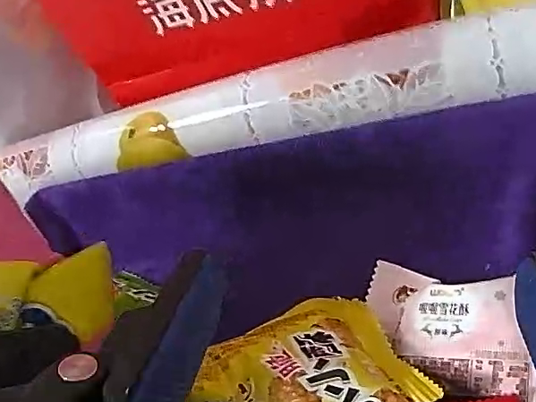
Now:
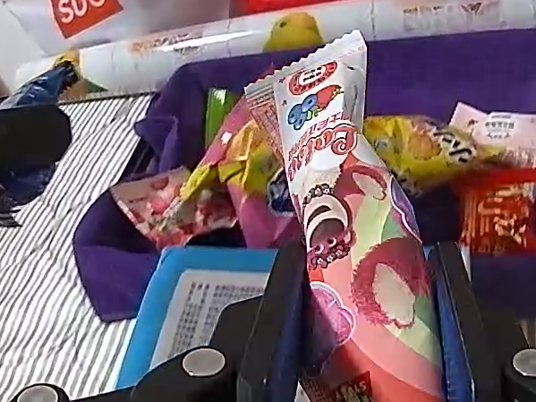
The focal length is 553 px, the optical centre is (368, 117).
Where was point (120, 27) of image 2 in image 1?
out of view
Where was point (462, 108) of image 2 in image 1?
[385, 271]
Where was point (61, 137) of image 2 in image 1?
moved
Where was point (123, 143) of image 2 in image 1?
out of view
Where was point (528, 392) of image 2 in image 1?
on the gripper
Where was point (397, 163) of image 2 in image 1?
out of view
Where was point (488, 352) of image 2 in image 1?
on the gripper
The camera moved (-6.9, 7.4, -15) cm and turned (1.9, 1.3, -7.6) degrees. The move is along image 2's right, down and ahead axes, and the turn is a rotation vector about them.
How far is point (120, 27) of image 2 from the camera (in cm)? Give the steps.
In image 1: out of view, so can't triangulate
Estimated depth ≈ 47.7 cm
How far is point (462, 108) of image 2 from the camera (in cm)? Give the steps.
In image 1: (385, 271)
Lens distortion: small
With the camera's turn undone = (385, 271) rotated by (-1.9, -1.3, 7.6) degrees = (351, 291)
Disparity in y = 291 − 108 = 183 px
Pixels from centre = 291 − 117 = 174 px
Depth = (focal length × move down − pixels from centre × move ahead) / disparity = (553 × 7.4 − 174 × (-15)) / 183 = (4092.2 − (-2610)) / 183 = 6702.2 / 183 = 36.6 cm
